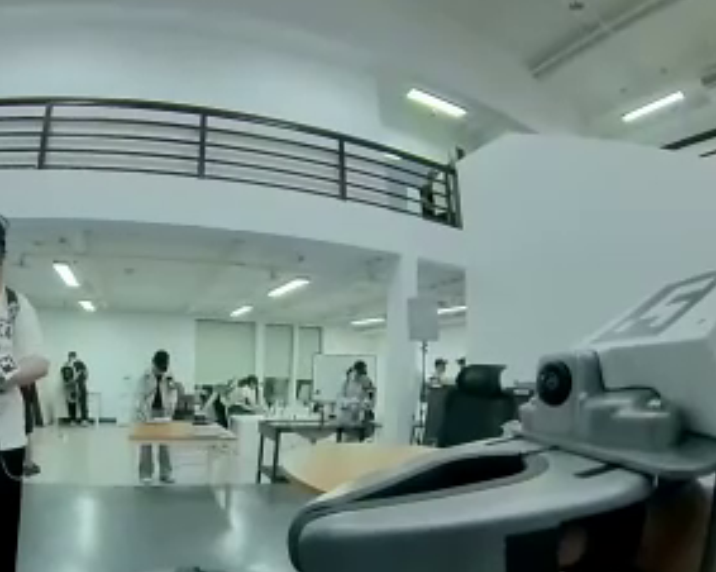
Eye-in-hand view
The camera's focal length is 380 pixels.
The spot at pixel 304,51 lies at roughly 4.55 m from the camera.
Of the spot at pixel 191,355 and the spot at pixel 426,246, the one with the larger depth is the spot at pixel 191,355.
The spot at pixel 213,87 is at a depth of 3.83 m.
